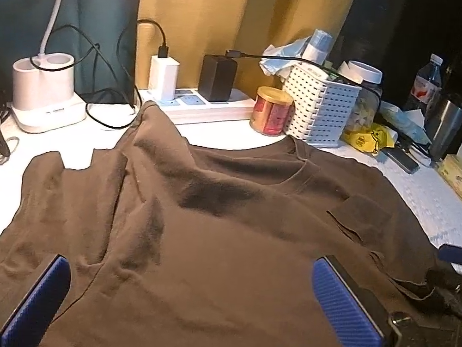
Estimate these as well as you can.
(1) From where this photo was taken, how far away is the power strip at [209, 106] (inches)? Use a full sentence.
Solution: From the lens, the power strip at [209, 106] is about 15.9 in away.
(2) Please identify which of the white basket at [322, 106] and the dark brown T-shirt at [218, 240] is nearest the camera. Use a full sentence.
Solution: Of the two, the white basket at [322, 106] and the dark brown T-shirt at [218, 240], the one nearest the camera is the dark brown T-shirt.
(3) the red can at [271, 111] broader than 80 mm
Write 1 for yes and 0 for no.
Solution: 0
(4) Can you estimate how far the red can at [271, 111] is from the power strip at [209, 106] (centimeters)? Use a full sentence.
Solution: As the crow flies, the power strip at [209, 106] to the red can at [271, 111] is 9.2 cm.
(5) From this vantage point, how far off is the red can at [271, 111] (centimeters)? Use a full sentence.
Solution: Looking through the camera, the red can at [271, 111] is about 39.6 cm away.
